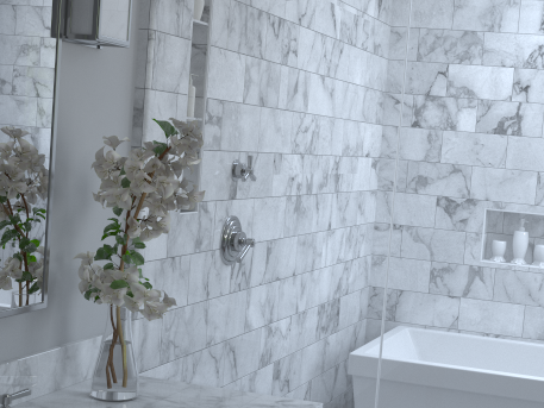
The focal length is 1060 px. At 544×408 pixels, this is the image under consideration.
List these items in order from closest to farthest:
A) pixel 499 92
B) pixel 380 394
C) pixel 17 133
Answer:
1. pixel 17 133
2. pixel 380 394
3. pixel 499 92

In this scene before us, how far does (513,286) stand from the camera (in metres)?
6.55

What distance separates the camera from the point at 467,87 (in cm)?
727

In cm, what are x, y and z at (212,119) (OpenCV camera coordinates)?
(-34, -49, 623)

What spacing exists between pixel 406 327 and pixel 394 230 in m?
0.70

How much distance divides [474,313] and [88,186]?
166 inches

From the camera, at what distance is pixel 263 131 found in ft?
21.0

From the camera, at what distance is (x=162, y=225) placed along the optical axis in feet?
8.68

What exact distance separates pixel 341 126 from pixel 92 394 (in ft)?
14.7

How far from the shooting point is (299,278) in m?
6.27

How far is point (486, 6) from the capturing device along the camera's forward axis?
750 centimetres

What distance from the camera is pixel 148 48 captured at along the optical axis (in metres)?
2.98

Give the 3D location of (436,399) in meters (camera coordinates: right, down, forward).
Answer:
(0.91, 1.08, 5.77)

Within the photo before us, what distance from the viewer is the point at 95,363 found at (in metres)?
2.68

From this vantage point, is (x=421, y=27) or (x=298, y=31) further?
(x=421, y=27)

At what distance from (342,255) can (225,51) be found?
1.45 m

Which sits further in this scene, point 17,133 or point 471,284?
point 471,284

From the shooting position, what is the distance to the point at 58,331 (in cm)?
275

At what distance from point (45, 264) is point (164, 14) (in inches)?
159

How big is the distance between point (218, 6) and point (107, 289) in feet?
13.9

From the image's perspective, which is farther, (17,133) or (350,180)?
(350,180)

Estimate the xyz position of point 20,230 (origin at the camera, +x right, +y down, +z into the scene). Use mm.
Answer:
(-572, 62, 2515)

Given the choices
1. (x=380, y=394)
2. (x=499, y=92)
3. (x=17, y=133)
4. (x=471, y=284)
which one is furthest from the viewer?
(x=499, y=92)
